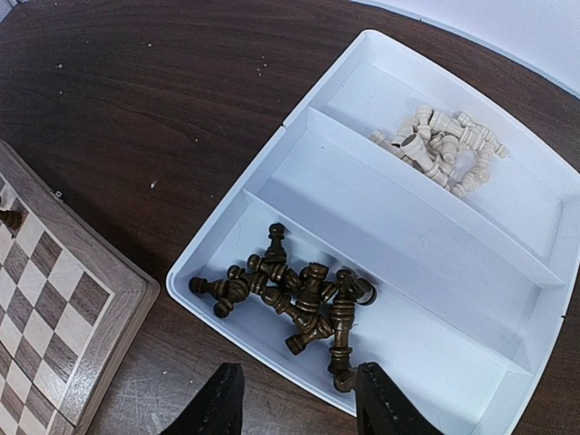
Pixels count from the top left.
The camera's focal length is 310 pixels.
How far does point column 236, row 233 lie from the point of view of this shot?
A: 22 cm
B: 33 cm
A
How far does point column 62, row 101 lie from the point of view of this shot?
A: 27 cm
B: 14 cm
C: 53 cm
A
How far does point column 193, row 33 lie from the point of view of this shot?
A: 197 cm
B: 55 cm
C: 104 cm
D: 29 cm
D
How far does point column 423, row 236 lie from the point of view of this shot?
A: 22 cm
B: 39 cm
A
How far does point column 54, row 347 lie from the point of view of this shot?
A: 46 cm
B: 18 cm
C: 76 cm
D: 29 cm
B
